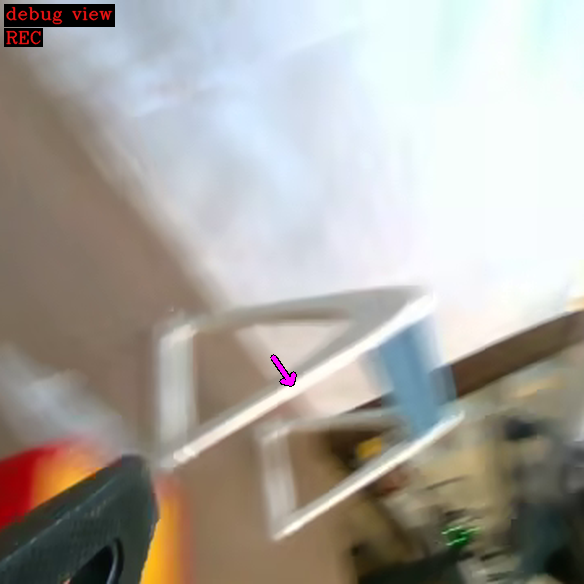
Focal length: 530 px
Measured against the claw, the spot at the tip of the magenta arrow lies left.
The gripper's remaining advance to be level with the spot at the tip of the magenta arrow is 0.326 metres.
